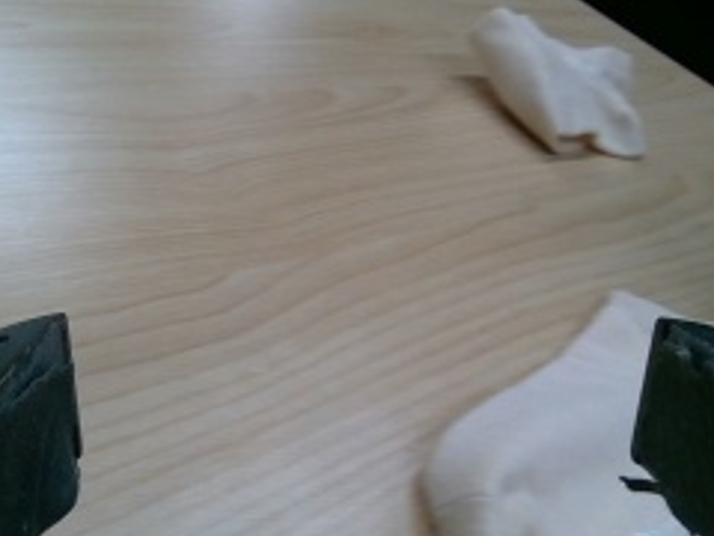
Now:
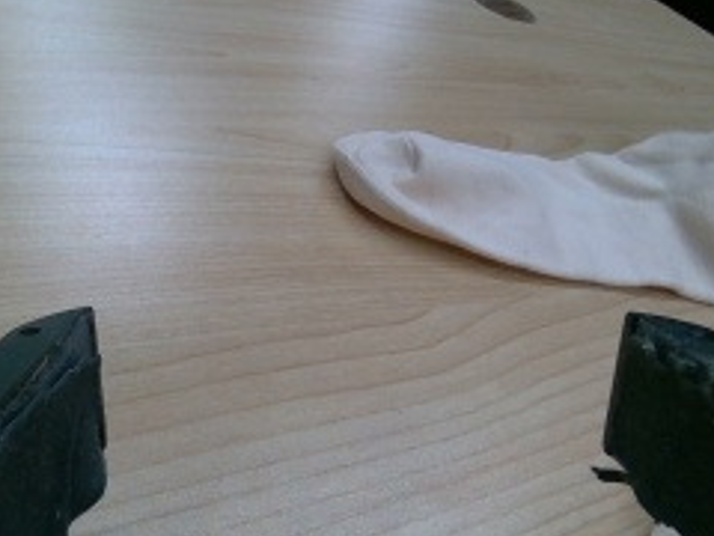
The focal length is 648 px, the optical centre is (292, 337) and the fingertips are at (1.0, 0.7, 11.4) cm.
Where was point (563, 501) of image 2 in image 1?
[348, 447]
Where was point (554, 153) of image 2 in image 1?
[375, 106]
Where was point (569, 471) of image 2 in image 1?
[359, 418]
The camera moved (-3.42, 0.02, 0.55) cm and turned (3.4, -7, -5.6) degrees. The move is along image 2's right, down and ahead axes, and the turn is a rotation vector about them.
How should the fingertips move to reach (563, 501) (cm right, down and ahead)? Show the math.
In image 1: (348, 447)
Lens distortion: small
With the camera's turn undone = (348, 447) rotated by (-3.4, 7, 5.6) degrees = (417, 498)
Shift in x = 417 - 563 = -146 px
Pixels from centre = 417 - 292 = 125 px
Depth = (focal length * move right - pixels from centre * move ahead) / shift = (648 * (-3.42) - 125 * 0.55) / (-146) = (-2216.16 - 68.75) / (-146) = -2284.91 / (-146) = 15.7 cm
Right of the camera = (x - centre x) * depth / focal length = (563 - 292) * 15.7 / 648 = 6.6 cm
Down from the camera = (y - centre y) * depth / focal length = (501 - 337) * 15.7 / 648 = 4.0 cm
Offset = (right, down, depth) - fingertips = (6.6, 4.0, 15.7) - (1.0, 0.7, 11.4) = (5.6, 3.3, 4.3) cm
Is that point where the fingertips would close? no
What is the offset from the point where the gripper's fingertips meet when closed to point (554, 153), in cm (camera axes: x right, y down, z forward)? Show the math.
In image 1: (375, 106)
Lens distortion: small
With the camera's turn undone = (375, 106) rotated by (-3.4, 7, 5.6) degrees = (475, 156)
Shift in x = 475 - 554 = -79 px
Pixels from centre = 475 - 292 = 183 px
Depth = (focal length * move right - pixels from centre * move ahead) / shift = (648 * (-3.42) - 183 * 0.55) / (-79) = (-2216.16 - 100.65) / (-79) = -2316.81 / (-79) = 29.3 cm
Right of the camera = (x - centre x) * depth / focal length = (554 - 292) * 29.3 / 648 = 11.8 cm
Down from the camera = (y - centre y) * depth / focal length = (153 - 337) * 29.3 / 648 = -8.3 cm
Offset = (right, down, depth) - fingertips = (11.8, -8.3, 29.3) - (1.0, 0.7, 11.4) = (10.8, -9.0, 17.9) cm
Is that point where the fingertips would close? no
